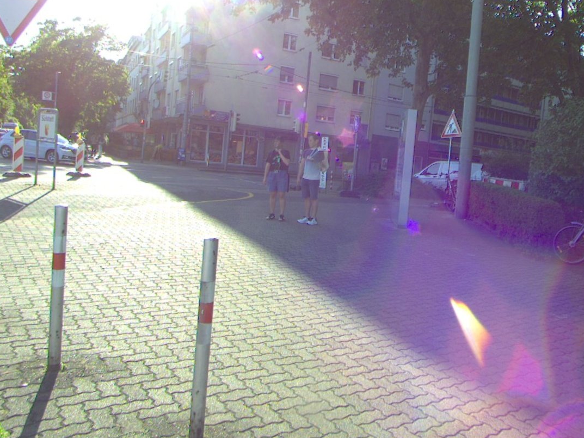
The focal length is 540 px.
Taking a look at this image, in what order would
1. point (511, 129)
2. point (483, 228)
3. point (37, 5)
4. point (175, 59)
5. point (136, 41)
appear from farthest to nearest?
1. point (136, 41)
2. point (511, 129)
3. point (175, 59)
4. point (483, 228)
5. point (37, 5)

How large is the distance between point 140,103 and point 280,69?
31830 mm

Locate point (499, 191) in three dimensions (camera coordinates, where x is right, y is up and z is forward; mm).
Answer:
(4284, 532, 10660)

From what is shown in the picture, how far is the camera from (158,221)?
9.94 meters

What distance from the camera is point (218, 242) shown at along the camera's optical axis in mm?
8049

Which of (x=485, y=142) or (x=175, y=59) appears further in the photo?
(x=485, y=142)

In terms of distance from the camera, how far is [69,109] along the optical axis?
145 feet

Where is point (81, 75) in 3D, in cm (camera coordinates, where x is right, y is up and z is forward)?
(-1586, 1054, 4261)

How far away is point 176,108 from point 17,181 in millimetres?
30808

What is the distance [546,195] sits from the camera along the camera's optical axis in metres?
9.74

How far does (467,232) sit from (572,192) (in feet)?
8.60

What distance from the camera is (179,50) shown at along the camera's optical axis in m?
47.3

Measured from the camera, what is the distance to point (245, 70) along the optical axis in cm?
4465

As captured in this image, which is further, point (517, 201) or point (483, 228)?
point (483, 228)

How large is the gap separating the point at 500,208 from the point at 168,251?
21.6 ft

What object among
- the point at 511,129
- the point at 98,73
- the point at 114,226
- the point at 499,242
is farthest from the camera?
the point at 511,129

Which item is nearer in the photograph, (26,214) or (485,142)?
(26,214)

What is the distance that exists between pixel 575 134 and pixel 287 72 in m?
39.3

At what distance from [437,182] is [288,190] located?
51.6ft

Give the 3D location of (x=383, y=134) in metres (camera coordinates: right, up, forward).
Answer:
(8.83, 7.82, 50.64)

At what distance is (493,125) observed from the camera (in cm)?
5890

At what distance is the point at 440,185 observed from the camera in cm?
2477

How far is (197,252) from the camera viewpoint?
733cm
